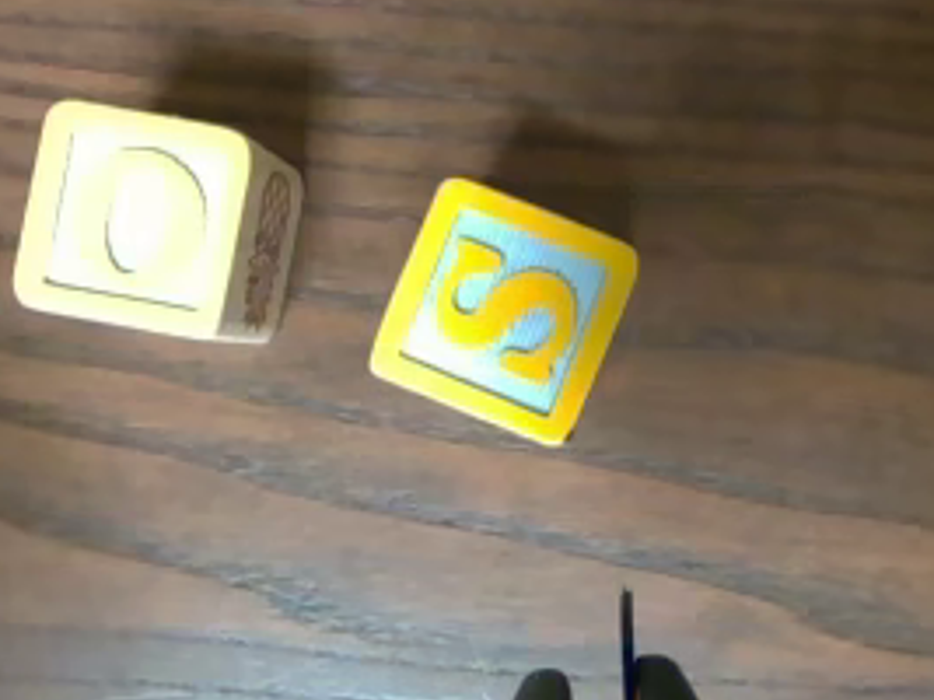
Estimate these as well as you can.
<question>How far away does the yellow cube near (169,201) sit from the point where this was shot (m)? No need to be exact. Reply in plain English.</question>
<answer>From the viewpoint of this photo, the yellow cube near (169,201) is 0.16 m away.</answer>
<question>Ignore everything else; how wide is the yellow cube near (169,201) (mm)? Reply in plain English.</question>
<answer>Width-wise, the yellow cube near (169,201) comes in at 38 mm.</answer>
